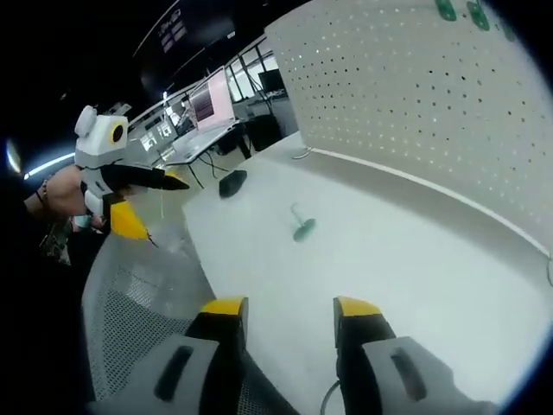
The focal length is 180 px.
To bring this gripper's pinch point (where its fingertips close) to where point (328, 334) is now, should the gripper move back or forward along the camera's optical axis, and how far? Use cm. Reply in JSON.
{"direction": "forward", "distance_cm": 3.4}

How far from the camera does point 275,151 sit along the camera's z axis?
0.562 metres

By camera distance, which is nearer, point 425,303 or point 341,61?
point 425,303

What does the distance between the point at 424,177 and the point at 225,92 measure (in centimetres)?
68.5

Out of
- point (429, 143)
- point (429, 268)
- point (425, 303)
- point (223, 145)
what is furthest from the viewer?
point (223, 145)

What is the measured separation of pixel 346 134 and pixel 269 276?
1.040 ft

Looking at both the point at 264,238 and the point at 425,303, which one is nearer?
the point at 425,303

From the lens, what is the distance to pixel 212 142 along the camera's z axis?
22.26 inches

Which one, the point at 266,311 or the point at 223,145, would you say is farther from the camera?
the point at 223,145

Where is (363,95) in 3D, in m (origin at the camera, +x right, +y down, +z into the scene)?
(0.134, -0.208, 0.257)

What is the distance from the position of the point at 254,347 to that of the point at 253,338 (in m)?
0.012

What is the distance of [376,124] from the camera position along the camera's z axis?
0.279 meters

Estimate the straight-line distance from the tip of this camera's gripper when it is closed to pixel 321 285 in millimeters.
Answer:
92

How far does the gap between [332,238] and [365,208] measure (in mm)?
78

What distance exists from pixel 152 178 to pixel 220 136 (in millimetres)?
431

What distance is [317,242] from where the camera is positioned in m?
0.260

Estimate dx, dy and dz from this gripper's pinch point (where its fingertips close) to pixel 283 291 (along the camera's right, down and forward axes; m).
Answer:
(-0.017, 0.046, 0.089)

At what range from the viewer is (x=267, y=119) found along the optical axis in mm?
2290

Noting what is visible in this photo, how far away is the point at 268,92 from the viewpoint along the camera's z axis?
2.415 metres

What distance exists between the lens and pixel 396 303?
0.521ft

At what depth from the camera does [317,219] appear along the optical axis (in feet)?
0.964

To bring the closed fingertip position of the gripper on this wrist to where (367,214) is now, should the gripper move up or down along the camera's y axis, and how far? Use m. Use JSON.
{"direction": "up", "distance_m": 0.051}

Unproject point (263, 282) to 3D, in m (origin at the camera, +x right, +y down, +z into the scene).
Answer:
(-0.033, 0.096, 0.236)

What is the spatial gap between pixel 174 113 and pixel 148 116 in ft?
3.158

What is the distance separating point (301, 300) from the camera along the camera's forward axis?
20.2 centimetres

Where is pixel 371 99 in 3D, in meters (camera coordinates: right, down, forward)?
(0.145, -0.195, 0.249)

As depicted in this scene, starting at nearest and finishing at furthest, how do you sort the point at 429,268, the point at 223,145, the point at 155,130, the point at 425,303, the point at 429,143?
1. the point at 425,303
2. the point at 429,268
3. the point at 429,143
4. the point at 223,145
5. the point at 155,130
